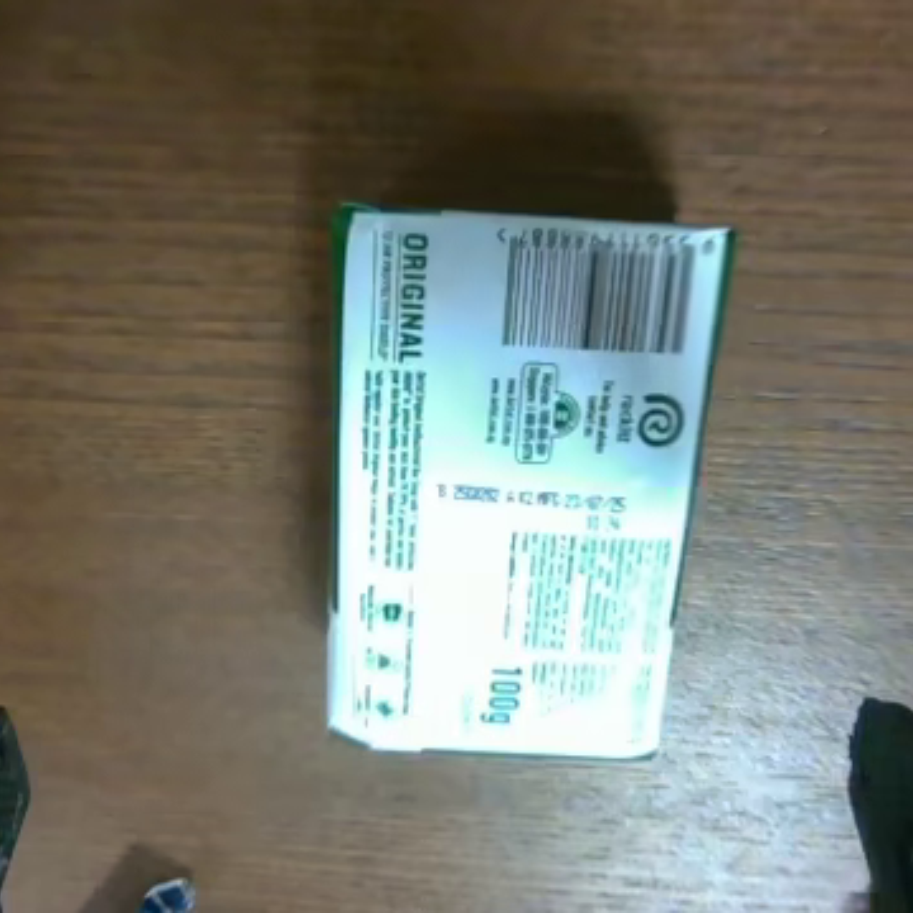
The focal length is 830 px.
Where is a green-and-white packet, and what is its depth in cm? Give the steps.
Pixel: (526, 483)
Opposite edges: (511, 755), (535, 215)
Span in pixels = sqrt((535 - 511)^2 + (755 - 215)^2) = 541 px
Real span: about 8.6 cm
Distance from the camera = focal length * real span / span in pixels = 830 * 8.6 / 541 = 13.2 cm
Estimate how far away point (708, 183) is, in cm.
13.7
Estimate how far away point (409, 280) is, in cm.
11.5
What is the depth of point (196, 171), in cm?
14.0
